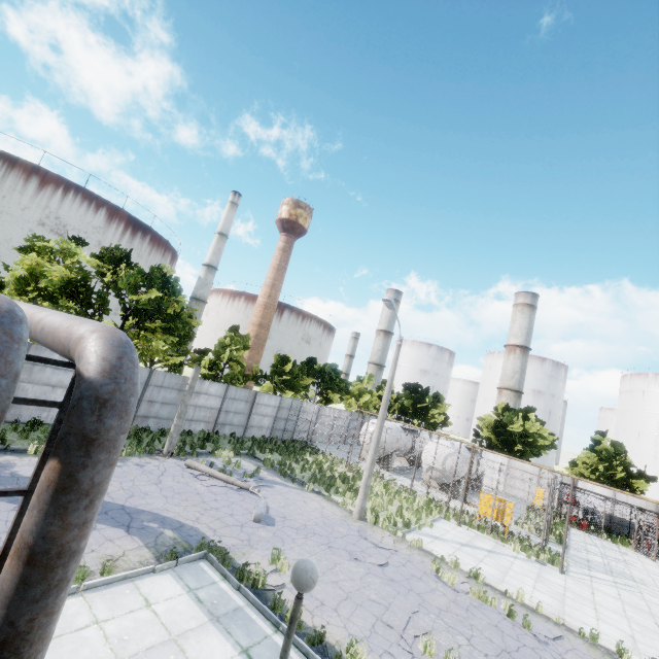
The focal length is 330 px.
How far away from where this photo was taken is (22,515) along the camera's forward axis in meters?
3.82

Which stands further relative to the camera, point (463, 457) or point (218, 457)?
point (463, 457)

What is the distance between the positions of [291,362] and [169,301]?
1502 centimetres

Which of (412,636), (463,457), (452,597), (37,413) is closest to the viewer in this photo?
(412,636)

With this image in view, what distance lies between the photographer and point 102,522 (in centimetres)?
951

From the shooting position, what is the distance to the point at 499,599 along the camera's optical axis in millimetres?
11539

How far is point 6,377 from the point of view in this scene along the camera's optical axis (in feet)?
8.94

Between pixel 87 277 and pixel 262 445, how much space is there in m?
15.3

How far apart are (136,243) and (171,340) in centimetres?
6665

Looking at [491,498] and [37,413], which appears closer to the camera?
[37,413]

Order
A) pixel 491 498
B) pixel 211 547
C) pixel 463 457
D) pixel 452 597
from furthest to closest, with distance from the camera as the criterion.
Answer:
pixel 463 457, pixel 491 498, pixel 452 597, pixel 211 547

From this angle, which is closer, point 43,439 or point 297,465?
point 43,439

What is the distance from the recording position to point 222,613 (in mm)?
7367

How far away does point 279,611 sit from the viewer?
7.71 m

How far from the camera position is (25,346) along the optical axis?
9.78ft

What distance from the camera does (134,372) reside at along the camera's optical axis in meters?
3.60

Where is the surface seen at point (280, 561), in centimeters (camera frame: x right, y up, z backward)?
(-145, -690, -979)

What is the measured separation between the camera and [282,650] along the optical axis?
351 centimetres

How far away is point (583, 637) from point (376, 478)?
44.5 ft

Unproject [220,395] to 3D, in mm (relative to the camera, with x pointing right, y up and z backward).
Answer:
(-7902, -4831, -23969)

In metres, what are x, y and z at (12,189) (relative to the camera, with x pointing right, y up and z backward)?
(-57.63, 25.39, -59.97)

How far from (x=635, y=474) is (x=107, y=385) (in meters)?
44.9

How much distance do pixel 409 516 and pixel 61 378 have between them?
1917 cm
